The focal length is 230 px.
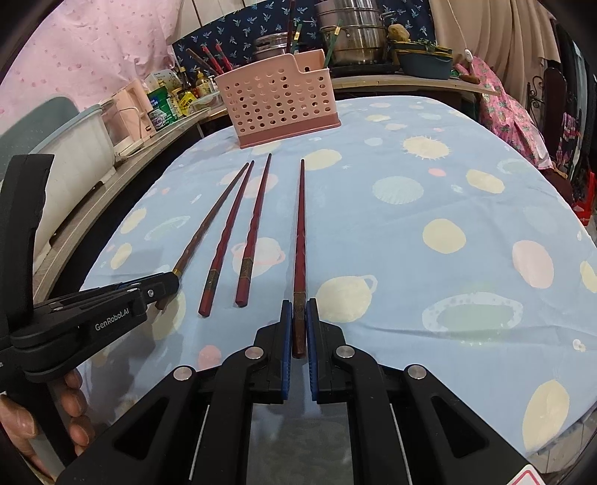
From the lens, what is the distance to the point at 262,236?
199 millimetres

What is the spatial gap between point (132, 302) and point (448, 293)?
184mm

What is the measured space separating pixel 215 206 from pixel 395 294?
0.21m

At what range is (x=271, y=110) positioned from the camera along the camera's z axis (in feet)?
1.09

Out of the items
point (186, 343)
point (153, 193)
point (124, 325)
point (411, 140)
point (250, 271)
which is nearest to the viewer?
point (124, 325)

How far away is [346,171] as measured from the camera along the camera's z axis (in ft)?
0.78

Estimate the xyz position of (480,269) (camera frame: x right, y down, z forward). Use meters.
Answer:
(0.122, 0.013, 0.122)

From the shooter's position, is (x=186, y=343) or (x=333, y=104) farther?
(x=333, y=104)

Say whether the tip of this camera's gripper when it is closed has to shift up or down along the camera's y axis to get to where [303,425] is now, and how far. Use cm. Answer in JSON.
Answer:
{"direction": "down", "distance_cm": 5.2}

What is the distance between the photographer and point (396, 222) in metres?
0.17

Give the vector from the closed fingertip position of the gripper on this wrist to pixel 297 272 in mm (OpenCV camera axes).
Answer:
(-3, -21, 28)

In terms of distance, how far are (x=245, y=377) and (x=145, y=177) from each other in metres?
0.55

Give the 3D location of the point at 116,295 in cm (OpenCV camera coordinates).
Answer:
(-9.8, 2.4, 9.2)

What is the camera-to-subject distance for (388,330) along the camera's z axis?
0.12m

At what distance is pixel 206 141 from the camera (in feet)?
1.72

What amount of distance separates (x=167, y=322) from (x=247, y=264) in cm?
8.3

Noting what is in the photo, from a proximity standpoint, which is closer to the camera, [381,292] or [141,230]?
[381,292]

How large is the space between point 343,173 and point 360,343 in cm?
18.1

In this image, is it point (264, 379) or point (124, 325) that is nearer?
point (264, 379)

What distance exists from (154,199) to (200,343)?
1.052 feet

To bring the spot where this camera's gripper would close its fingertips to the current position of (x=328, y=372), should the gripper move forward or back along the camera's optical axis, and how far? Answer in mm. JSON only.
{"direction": "back", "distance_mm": 59}

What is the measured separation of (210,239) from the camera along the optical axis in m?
0.22

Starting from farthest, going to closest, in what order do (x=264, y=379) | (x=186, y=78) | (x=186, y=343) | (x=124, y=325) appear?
(x=186, y=78) > (x=186, y=343) > (x=124, y=325) > (x=264, y=379)

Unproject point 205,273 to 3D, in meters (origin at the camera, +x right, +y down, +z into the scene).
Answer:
(-0.081, 0.020, 0.186)

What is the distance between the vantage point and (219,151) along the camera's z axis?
0.41m

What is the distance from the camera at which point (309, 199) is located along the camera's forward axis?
22.0cm

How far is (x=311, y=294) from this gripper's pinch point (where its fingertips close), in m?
0.02
